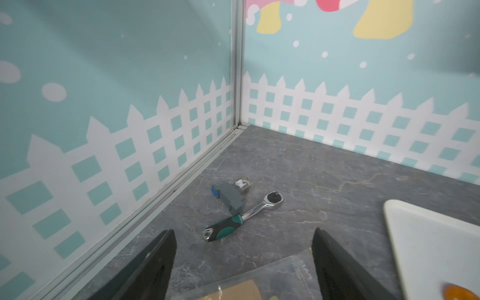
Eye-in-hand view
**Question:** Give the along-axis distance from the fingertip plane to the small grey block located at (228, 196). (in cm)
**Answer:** approx. 16.4 cm

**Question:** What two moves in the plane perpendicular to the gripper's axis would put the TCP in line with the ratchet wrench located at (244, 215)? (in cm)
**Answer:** right by 0.4 cm / down by 13.6 cm

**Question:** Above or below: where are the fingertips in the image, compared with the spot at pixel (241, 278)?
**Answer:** above

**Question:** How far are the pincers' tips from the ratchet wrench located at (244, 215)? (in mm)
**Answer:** approx. 193 mm

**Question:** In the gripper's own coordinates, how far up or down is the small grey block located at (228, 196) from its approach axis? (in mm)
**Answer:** down by 121 mm

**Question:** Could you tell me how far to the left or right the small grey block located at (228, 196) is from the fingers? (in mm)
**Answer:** left by 23 mm

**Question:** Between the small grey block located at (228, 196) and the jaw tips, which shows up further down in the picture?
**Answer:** the jaw tips

